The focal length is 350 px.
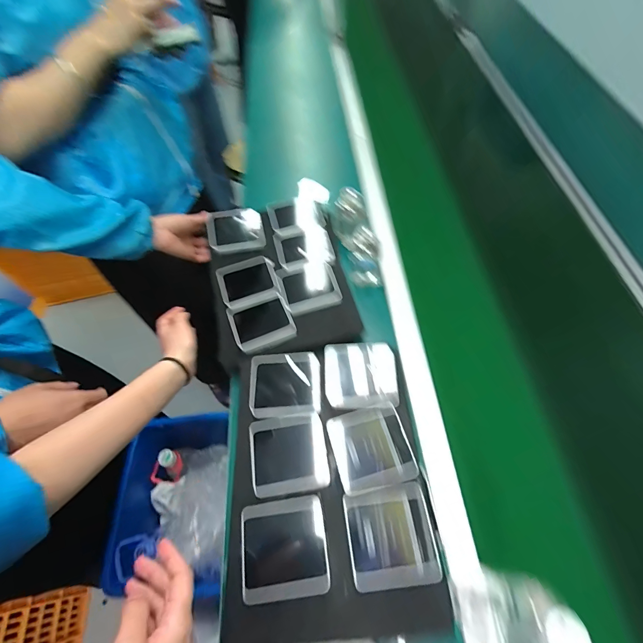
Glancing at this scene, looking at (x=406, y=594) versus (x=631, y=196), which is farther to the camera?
(x=631, y=196)

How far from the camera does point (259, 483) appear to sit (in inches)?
17.58

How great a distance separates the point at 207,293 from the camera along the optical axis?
3.359ft

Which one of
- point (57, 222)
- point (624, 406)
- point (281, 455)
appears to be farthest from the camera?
point (624, 406)

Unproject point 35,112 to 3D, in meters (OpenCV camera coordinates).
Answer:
(-0.505, -0.370, 0.615)

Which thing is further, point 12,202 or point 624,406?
point 624,406

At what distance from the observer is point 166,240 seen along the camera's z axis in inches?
26.09

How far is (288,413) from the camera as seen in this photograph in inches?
19.49

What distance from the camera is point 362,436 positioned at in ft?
1.543

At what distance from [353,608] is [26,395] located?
1.522 feet

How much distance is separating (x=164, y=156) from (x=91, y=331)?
143.7 centimetres

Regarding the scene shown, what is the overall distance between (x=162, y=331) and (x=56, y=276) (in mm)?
1539

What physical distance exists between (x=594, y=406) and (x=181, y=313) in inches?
47.43

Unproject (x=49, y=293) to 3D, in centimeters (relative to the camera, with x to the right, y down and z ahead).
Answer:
(-134.2, -13.7, 171.5)

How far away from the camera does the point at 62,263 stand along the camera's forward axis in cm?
160.7

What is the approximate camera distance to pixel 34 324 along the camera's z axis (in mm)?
545

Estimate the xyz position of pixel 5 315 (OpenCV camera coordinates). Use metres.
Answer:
(-0.458, -0.009, 0.505)

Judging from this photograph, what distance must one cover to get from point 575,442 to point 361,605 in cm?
102.5

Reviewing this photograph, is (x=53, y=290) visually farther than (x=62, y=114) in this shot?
Yes

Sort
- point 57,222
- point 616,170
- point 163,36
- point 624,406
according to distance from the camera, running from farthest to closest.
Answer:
point 624,406
point 616,170
point 163,36
point 57,222

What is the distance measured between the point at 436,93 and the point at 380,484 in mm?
1815

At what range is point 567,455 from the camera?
3.559ft

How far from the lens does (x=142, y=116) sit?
716 mm
